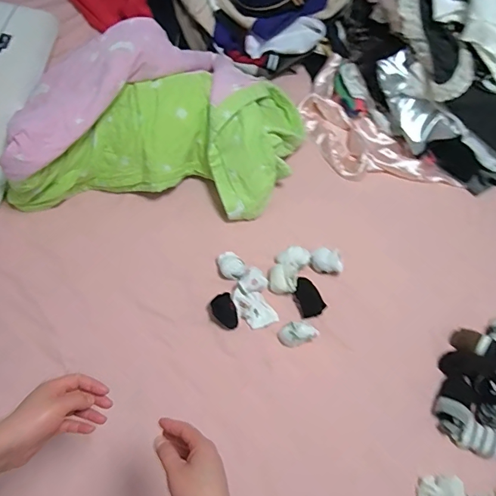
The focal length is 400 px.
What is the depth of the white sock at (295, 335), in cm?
89.0
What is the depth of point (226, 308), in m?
0.891
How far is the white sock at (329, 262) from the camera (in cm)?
96.8
